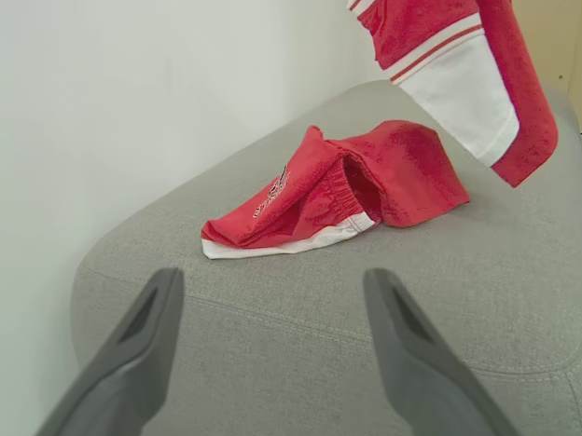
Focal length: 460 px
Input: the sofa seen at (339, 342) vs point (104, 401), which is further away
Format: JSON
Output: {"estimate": "sofa seen at (339, 342)"}
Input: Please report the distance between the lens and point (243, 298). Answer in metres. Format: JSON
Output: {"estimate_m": 0.407}
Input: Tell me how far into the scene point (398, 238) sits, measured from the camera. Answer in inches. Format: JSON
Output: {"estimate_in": 16.9}
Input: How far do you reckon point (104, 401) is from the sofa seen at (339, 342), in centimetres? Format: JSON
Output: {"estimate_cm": 31.1}
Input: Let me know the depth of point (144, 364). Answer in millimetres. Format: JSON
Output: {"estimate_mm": 77}
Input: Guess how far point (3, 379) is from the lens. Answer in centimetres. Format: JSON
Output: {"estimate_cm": 51.5}
